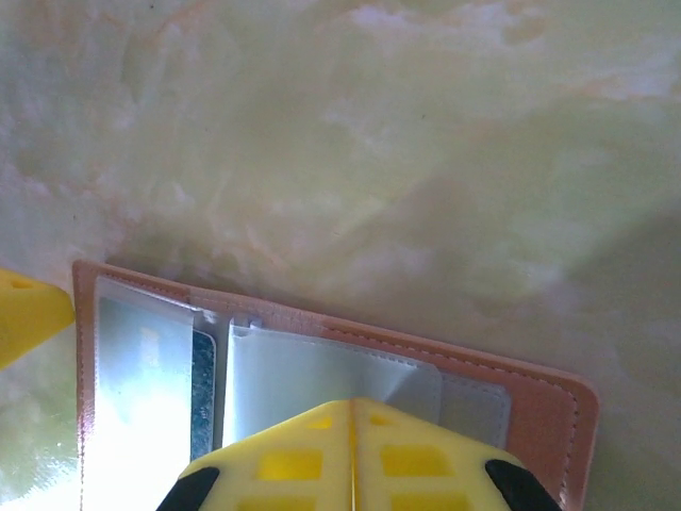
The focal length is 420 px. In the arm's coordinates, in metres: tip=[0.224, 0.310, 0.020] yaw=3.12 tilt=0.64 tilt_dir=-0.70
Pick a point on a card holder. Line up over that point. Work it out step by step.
Card holder: at (537, 399)
Going straight down, the gripper lands at: (368, 404)
Error right in the image ~ 0.037 m
Error up in the image ~ 0.008 m
Image right, in the arm's axes = (cos(yaw), sin(yaw)) = (cos(3.12), sin(3.12)) = (-1.000, 0.022)
Image up, in the arm's axes = (-sin(yaw), cos(yaw)) = (-0.022, -1.000)
Move = error right * image right + error up * image up = 0.037 * (-1.000, 0.022) + 0.008 * (-0.022, -1.000) = (-0.037, -0.007) m
New position = tip + move = (0.224, 0.310) + (-0.037, -0.007) = (0.187, 0.303) m
Distance to move = sqrt((-0.037)**2 + (-0.007)**2) = 0.038 m
Lined up already (within 0.02 m)? 0.038 >= 0.02, so no
